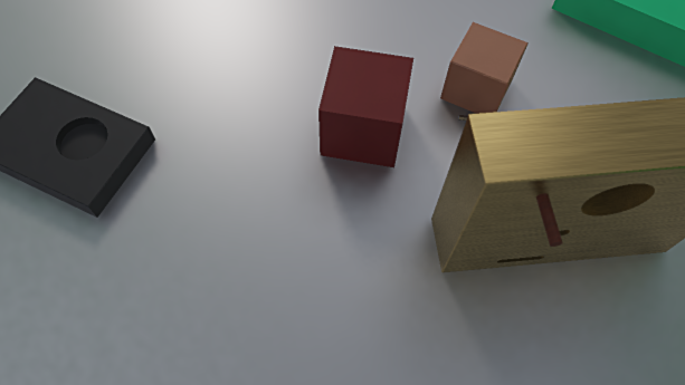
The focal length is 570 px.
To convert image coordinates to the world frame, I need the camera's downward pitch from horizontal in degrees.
Around 62 deg
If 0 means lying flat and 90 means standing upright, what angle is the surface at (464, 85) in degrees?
Around 90 deg
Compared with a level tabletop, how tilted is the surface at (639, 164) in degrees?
Around 2 deg
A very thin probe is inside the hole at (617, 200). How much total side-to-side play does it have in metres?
Around 0.028m
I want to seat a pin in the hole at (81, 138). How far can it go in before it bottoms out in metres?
Around 0.006m
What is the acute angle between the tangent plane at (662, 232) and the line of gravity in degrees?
Around 0 deg
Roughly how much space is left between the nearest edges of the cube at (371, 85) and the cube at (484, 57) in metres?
Around 0.022m
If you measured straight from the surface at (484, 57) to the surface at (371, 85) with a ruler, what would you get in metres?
Around 0.069m
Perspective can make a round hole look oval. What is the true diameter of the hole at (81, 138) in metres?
Around 0.028m
